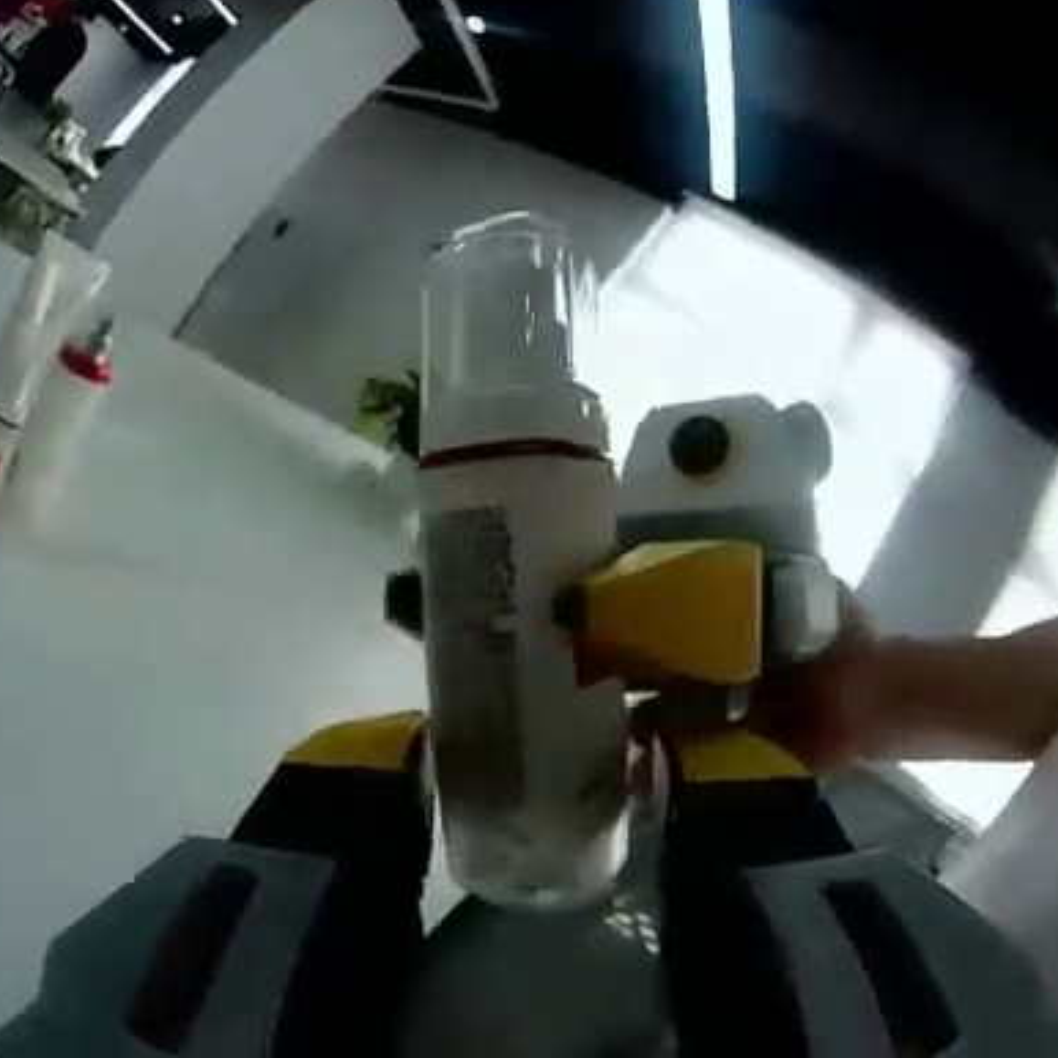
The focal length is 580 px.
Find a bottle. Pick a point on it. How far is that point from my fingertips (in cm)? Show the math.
Where the fingertips would meet: at (538, 684), depth ≈ 12.4 cm
Bottle: at (513, 434), depth ≈ 9.3 cm
Forward = object depth - fingertip depth = 9.3 - 12.4 = -3.1 cm
Right of the fingertips ≈ -0.3 cm
Down from the fingertips ≈ -5.5 cm
Total distance = sqrt(forward^2 + right^2 + down^2) = sqrt((-3.1)^2 + (-0.3)^2 + (-5.5)^2) = 6.3 cm
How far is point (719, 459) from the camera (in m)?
0.199
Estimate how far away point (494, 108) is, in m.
3.026
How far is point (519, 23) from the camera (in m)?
2.365
